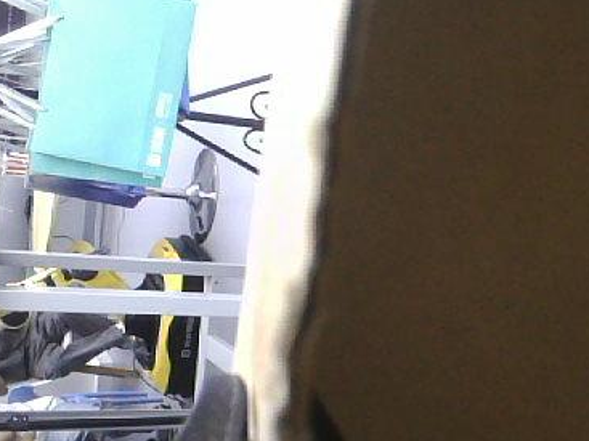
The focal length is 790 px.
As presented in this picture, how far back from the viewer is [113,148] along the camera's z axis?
7.144 feet

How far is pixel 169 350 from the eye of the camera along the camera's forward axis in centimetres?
380.8

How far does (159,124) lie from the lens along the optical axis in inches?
86.37

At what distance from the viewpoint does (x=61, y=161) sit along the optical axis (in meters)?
2.17

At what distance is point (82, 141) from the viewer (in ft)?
7.09

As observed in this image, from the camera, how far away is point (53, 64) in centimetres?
210.4

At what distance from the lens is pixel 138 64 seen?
214.0 cm

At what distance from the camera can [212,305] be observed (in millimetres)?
2175
